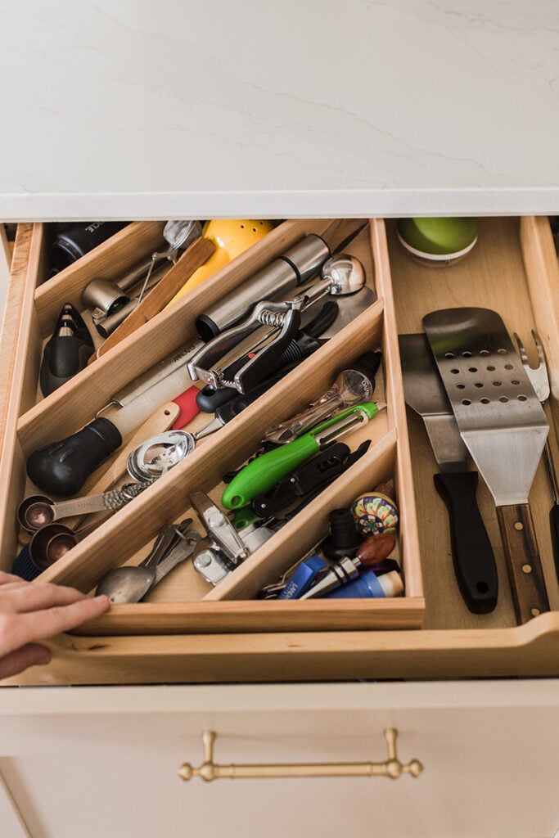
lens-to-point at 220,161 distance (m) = 1.39
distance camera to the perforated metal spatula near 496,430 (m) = 1.33
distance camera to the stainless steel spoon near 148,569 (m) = 1.26
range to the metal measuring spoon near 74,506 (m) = 1.28
